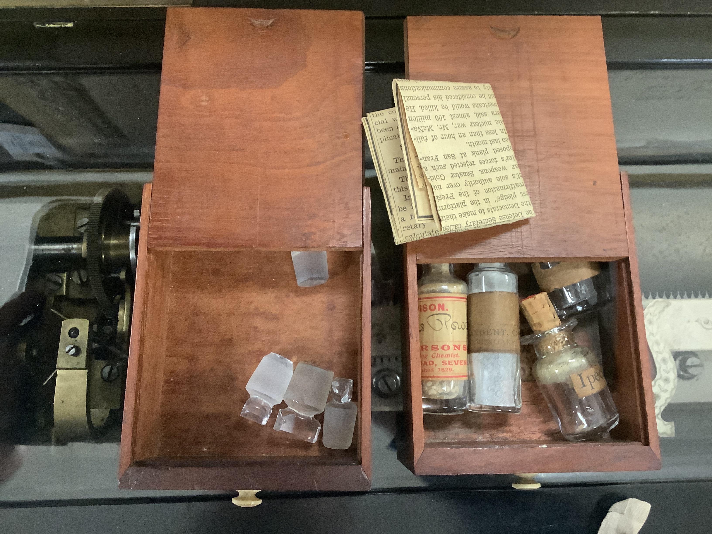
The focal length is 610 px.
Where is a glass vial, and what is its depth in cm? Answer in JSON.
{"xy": [442, 339], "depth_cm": 25.4}
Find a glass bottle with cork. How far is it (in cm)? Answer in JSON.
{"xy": [568, 374], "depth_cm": 26.0}
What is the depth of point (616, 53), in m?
0.34
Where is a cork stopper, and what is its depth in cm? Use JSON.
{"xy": [539, 312], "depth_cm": 26.3}
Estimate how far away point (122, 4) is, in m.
0.33
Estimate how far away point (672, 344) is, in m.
0.31
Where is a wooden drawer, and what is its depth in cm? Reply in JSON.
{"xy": [240, 243], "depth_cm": 24.6}
